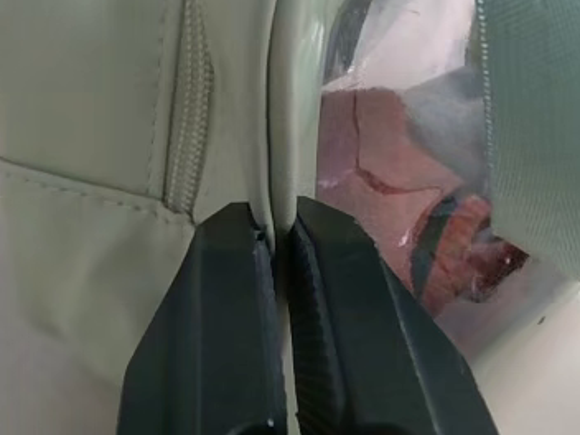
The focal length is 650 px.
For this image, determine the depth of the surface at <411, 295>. 7.6 cm
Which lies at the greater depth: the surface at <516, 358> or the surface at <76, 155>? the surface at <516, 358>
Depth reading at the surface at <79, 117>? 13.0 cm
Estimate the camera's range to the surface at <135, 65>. 12.0 cm
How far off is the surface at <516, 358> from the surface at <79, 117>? 14.9 cm
